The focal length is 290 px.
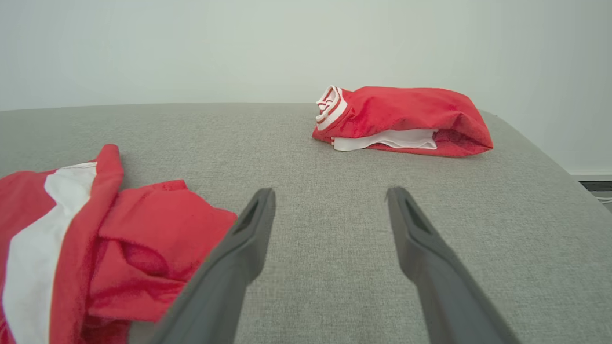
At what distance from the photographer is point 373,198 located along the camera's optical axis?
0.268 m

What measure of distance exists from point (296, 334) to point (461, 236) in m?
0.154

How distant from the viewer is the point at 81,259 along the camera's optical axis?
0.538 feet

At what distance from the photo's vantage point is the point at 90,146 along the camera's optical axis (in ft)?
1.170

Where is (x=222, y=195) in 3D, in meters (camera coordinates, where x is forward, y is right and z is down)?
(0.273, -0.079, 0.022)

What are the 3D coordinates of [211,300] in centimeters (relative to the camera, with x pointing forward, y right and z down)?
(6.6, -2.1, 2.9)

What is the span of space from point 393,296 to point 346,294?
0.033 m

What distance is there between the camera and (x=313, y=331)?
0.602ft

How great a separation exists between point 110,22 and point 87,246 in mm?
569

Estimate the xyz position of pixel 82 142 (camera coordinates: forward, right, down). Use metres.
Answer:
(0.369, -0.284, -0.038)

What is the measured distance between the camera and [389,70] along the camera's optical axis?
1.958 feet

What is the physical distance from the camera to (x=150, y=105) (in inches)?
18.83

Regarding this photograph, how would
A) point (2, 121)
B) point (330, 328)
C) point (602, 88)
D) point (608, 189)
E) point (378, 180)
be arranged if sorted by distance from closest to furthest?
1. point (330, 328)
2. point (378, 180)
3. point (2, 121)
4. point (602, 88)
5. point (608, 189)

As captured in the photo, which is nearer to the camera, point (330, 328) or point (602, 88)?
point (330, 328)

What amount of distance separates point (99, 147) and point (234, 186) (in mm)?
198

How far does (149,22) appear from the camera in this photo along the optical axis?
0.557 m

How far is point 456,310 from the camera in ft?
0.196

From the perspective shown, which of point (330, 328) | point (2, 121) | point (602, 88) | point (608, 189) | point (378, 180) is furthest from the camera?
point (608, 189)

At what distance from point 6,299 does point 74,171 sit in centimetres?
16.3

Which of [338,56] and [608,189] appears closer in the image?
[338,56]

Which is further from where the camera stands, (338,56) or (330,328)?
(338,56)

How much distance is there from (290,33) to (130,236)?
0.499m

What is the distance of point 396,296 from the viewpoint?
19.7 cm
